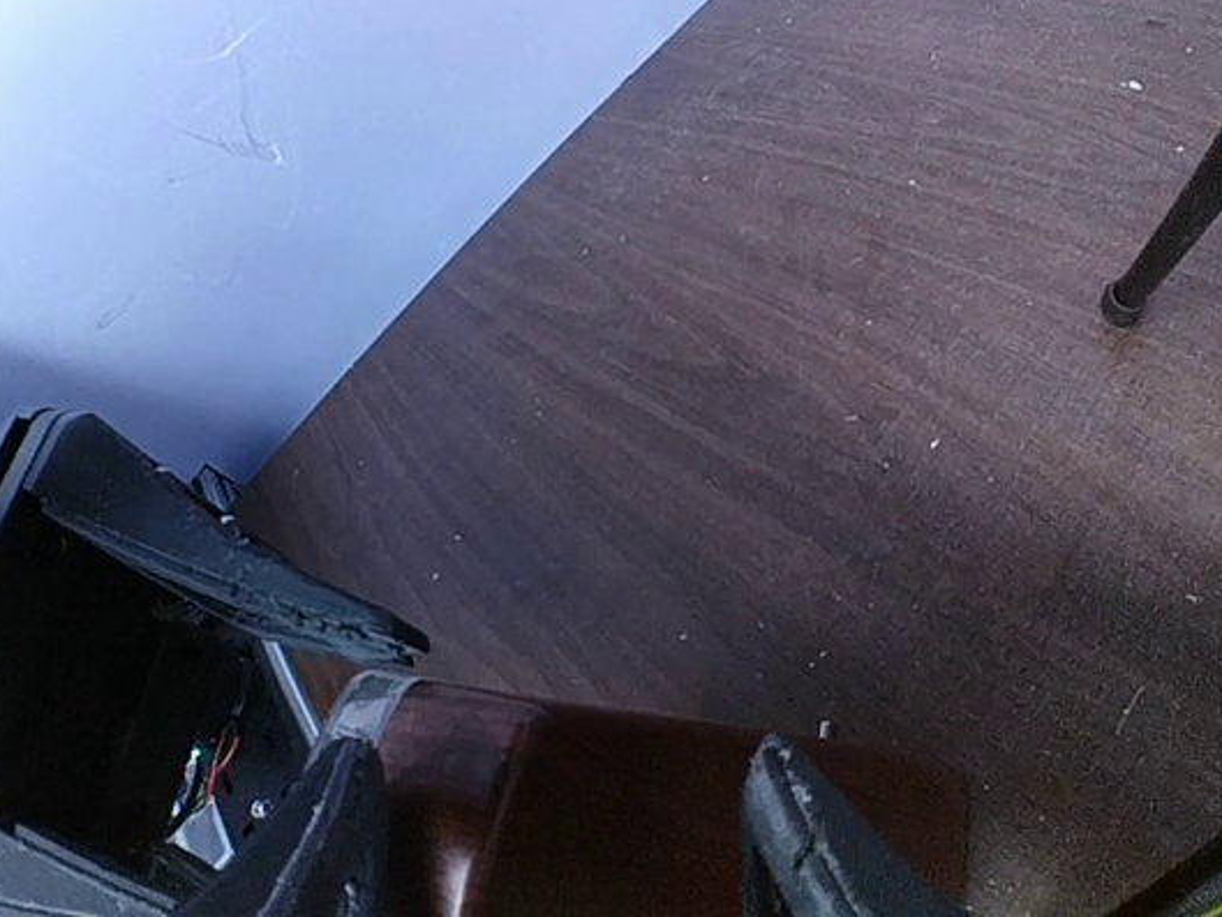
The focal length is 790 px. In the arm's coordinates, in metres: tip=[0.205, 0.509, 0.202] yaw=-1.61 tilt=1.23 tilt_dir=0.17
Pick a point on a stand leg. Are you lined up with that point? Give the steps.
Stand leg: at (1126, 303)
Where the gripper would land if it went straight down: (562, 777)
Gap right in the picture ≈ 0.156 m
Gap up in the picture ≈ 0.157 m
Picture right, in the arm's axes = (cos(yaw), sin(yaw)) = (cos(-1.61), sin(-1.61)) = (-0.039, -0.999)
Picture up, in the arm's axes = (-sin(yaw), cos(yaw)) = (0.999, -0.039)
Move = gap right × picture right + gap up × picture up = 0.156 × (-0.039, -0.999) + 0.157 × (0.999, -0.039) = (0.151, -0.162) m
Goal = tip + move = (0.205, 0.509) + (0.151, -0.162) = (0.356, 0.347) m
Distance to move = √(0.151² + (-0.162)²) = 0.221 m
Lined up (within 0.02 m)? 0.221 ≥ 0.02, so no
